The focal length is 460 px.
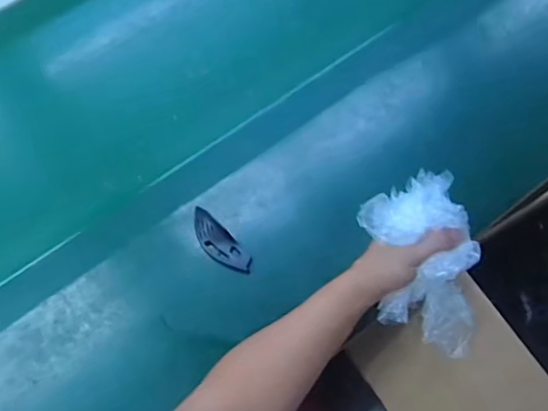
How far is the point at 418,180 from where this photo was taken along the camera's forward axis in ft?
1.57

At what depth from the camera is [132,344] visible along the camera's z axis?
53.1 cm

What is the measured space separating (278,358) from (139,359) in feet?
0.57

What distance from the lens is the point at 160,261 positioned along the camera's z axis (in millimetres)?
558

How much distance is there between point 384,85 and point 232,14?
0.25m

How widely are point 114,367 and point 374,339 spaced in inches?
12.38

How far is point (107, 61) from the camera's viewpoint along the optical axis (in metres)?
0.68

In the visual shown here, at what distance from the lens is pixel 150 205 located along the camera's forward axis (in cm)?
58.8

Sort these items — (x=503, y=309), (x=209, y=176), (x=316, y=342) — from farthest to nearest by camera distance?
(x=503, y=309) > (x=209, y=176) > (x=316, y=342)

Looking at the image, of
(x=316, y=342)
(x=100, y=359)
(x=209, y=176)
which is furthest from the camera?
(x=209, y=176)

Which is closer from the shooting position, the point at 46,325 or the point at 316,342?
the point at 316,342

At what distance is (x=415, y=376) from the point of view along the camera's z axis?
57.4 cm

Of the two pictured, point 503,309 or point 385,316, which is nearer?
point 385,316

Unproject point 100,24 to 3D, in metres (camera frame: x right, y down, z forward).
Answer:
(-0.264, -0.275, 0.701)

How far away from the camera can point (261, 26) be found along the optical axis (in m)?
0.68

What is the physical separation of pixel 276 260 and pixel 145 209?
0.588 feet

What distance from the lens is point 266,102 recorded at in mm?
631

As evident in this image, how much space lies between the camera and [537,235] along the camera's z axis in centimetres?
73.4

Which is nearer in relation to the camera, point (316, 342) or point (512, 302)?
point (316, 342)

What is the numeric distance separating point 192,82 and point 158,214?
0.645 ft

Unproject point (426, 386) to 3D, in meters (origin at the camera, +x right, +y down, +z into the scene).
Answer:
(0.185, 0.220, 0.569)

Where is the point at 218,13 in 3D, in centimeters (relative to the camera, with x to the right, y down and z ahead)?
(-8.3, -28.3, 68.4)

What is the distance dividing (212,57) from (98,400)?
18.16 inches
